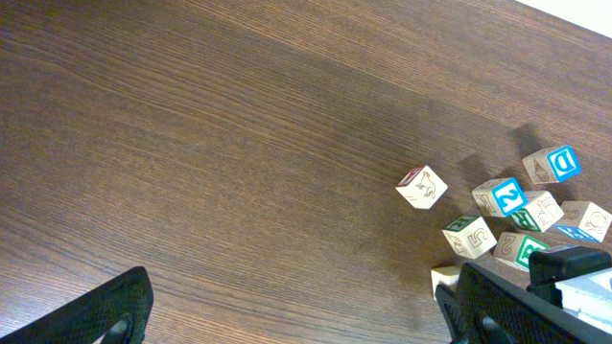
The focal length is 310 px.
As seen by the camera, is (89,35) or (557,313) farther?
(89,35)

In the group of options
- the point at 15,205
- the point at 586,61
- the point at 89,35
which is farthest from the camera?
the point at 586,61

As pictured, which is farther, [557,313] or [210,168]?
[210,168]

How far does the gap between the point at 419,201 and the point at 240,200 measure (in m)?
0.171

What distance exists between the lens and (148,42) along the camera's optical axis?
307 millimetres

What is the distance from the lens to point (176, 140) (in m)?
0.301

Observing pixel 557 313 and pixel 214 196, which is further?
pixel 214 196

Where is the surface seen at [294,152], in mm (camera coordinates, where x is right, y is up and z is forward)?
(-11, 19, 313)

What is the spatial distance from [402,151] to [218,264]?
0.711 feet

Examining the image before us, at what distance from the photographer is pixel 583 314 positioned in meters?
0.184

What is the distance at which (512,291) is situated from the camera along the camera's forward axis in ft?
0.252

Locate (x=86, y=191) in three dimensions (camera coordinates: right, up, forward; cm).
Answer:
(-20.4, -1.8, 28.8)

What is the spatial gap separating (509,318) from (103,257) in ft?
1.047

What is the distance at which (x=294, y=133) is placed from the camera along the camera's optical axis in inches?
12.40

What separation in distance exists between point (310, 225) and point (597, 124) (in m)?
0.354

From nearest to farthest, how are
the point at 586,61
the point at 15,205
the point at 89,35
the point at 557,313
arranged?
1. the point at 557,313
2. the point at 15,205
3. the point at 89,35
4. the point at 586,61

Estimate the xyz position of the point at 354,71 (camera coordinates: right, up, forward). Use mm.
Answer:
(51, 106, 329)

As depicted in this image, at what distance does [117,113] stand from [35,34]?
109 mm

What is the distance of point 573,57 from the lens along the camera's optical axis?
1.186 ft

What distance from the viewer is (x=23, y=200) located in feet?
0.920

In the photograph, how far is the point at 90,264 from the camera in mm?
282

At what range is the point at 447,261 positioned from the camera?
0.321 m

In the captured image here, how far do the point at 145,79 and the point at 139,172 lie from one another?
9.2 cm
